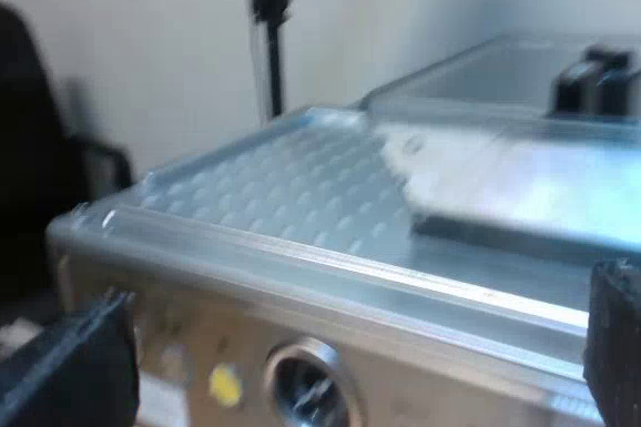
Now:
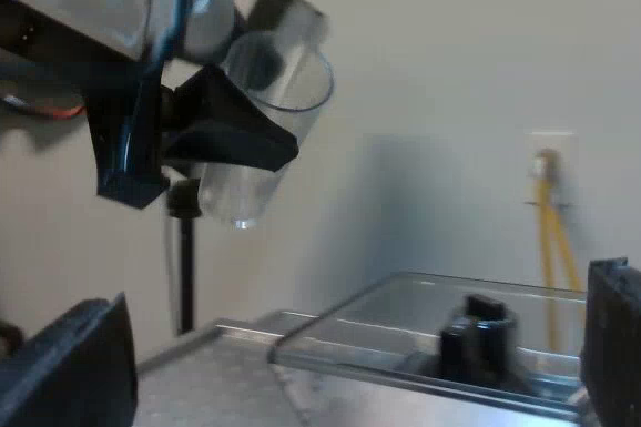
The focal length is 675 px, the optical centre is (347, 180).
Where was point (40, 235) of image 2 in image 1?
[137, 52]
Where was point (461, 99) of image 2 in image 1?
out of view
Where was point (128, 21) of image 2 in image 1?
out of view
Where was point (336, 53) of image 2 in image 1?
out of view
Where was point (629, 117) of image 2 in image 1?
out of view
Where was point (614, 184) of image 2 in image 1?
out of view
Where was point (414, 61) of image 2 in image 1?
out of view
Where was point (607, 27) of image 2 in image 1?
out of view
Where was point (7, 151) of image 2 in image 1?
out of view
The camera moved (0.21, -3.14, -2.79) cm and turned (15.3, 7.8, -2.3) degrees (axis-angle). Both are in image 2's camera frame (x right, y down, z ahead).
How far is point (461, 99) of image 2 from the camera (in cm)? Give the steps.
Same point in image 1: out of view, so can't triangulate
Depth by eye ≈ 120.7 cm
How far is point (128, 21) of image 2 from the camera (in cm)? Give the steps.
Same point in image 1: out of view, so can't triangulate
Depth by eye ≈ 26.1 cm
